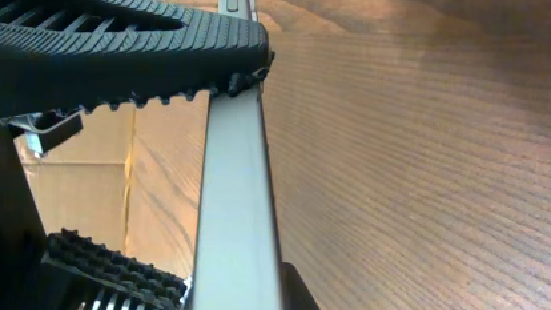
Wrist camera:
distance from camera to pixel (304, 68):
11.2 inches
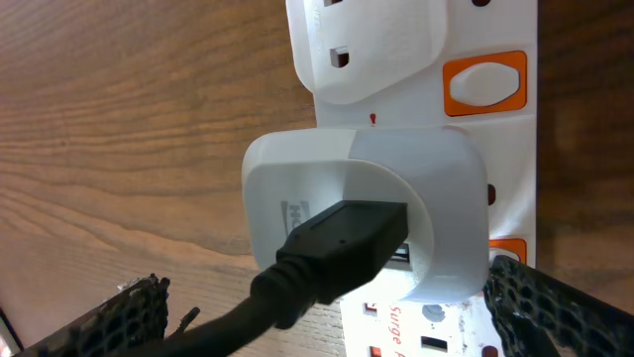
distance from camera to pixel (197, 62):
6.5 inches
